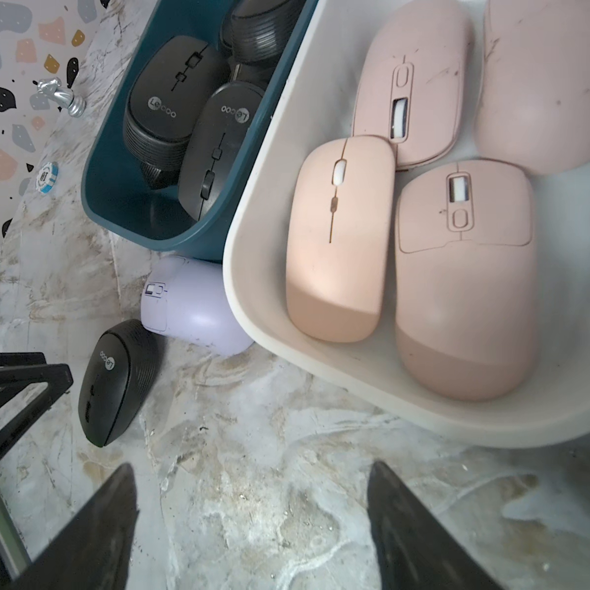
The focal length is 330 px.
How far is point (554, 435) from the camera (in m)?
0.097
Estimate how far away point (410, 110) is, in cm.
17.9
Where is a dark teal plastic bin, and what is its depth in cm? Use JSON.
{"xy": [140, 214], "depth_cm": 30.6}
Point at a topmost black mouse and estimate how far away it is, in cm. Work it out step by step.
Pixel: (186, 70)
Edges: (139, 159), (201, 41)
Apparent size = √((201 − 139)² + (159 − 41)²) = 133 px
True size ≈ 9.6 cm
Distance = focal length × true size / apparent size = 330 × 9.6 / 133 = 23.8 cm
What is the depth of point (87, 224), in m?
0.377
